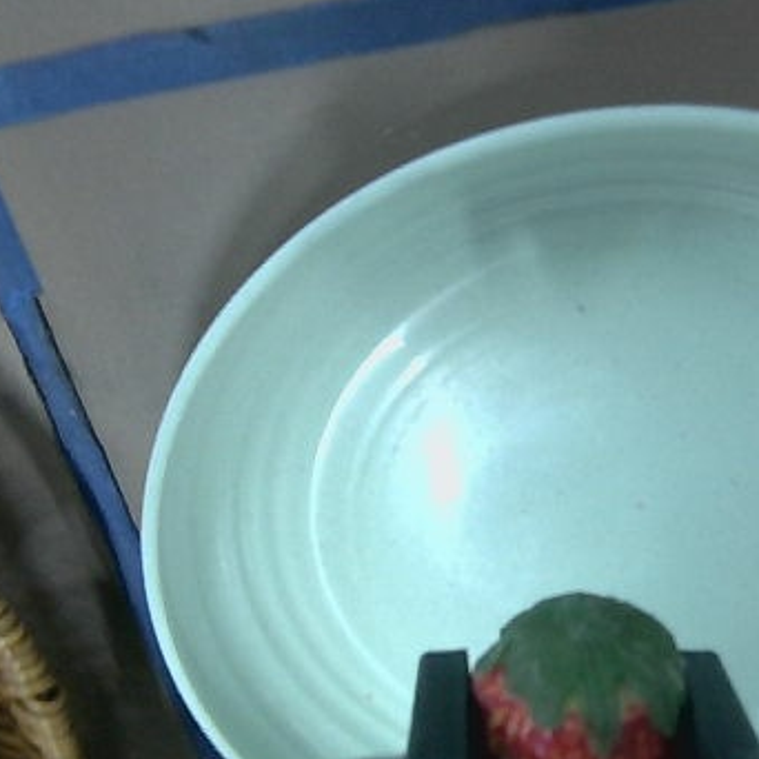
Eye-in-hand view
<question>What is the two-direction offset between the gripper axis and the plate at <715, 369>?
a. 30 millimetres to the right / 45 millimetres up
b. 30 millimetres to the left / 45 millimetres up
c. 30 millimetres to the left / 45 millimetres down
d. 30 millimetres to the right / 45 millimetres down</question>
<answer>a.</answer>
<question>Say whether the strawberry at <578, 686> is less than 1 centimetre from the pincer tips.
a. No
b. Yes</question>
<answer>a.</answer>
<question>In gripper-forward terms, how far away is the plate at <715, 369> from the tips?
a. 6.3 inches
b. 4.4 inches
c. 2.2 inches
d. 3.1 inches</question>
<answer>c.</answer>
